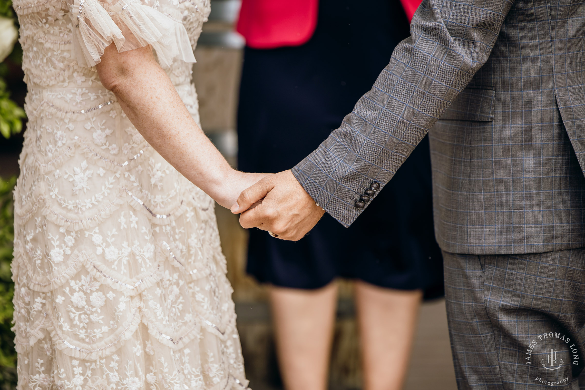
In three-dimensional space, how far apart are point (464, 247) and the suit jacket pocket flap at (472, 105)? Around 0.203 m
What's the z-distance of the suit jacket pocket flap from the camera? Around 1.083 m
depth from camera for point (464, 247) Around 1.101 m
is the camera less than 0.56 m away from point (91, 57)
Reply YES or NO. NO
For the log: distance between point (91, 57) and point (117, 158)? Around 0.142 m
How far does point (508, 202) lie from the point of view of this shot? Around 1.068 m
Report the depth value at point (117, 158). Around 1.053 m
